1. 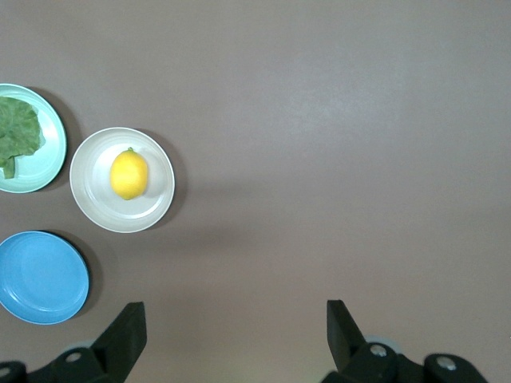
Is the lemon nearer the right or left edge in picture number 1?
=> Left
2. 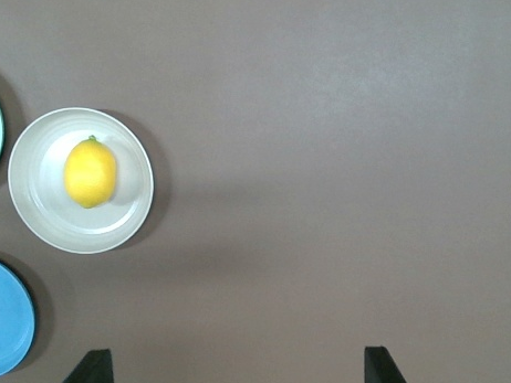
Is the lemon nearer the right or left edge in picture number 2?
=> Left
